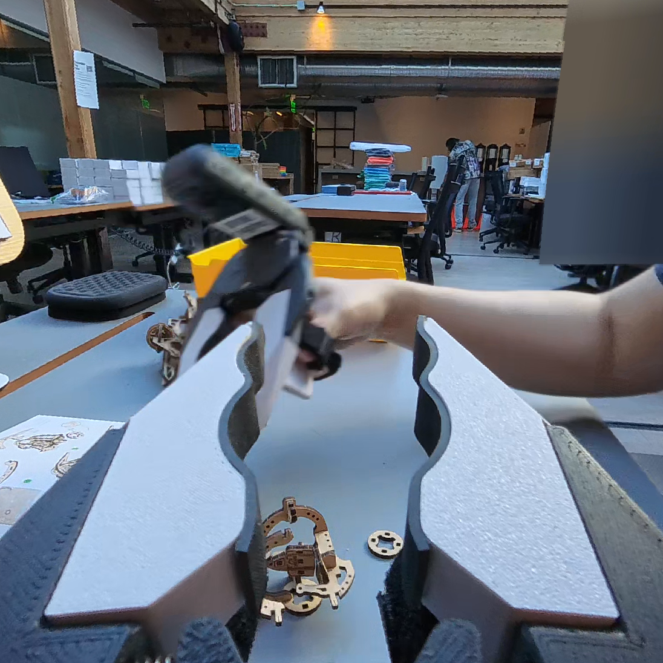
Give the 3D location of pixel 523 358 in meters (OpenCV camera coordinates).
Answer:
(0.168, 0.026, 0.417)

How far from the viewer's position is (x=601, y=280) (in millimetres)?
3430

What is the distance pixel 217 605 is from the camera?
69mm

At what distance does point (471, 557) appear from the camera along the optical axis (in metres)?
0.066

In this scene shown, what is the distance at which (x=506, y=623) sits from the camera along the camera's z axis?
5.9 cm

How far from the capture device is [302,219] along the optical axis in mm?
381

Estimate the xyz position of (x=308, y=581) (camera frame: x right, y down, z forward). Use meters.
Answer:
(-0.012, 0.141, 0.262)

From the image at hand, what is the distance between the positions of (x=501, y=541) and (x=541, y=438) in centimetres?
2.6

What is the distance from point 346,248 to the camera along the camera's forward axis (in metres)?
0.829

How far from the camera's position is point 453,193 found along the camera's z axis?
2.630 m

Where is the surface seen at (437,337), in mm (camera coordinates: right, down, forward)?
(27, 2, 121)

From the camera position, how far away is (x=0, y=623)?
6.0 cm

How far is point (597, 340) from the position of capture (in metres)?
0.410
